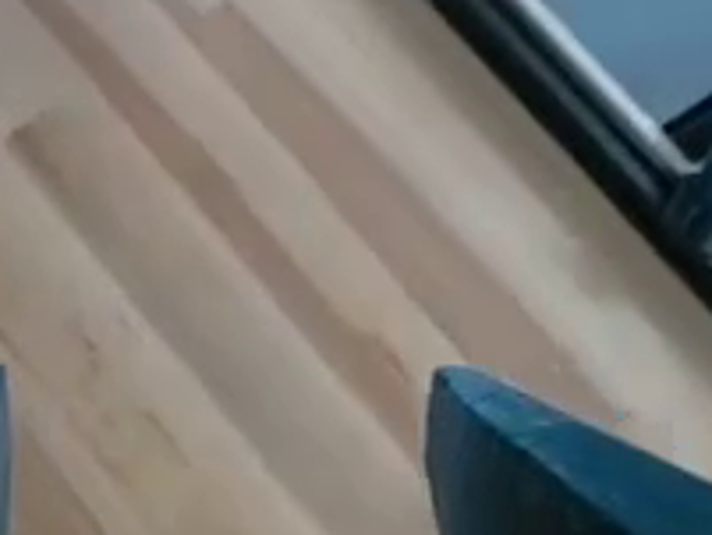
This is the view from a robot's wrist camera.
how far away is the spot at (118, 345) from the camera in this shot 16.2 in
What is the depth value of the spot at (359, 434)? 17.1 in
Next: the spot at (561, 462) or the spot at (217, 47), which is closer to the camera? the spot at (561, 462)
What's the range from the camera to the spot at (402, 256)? 18.2 in
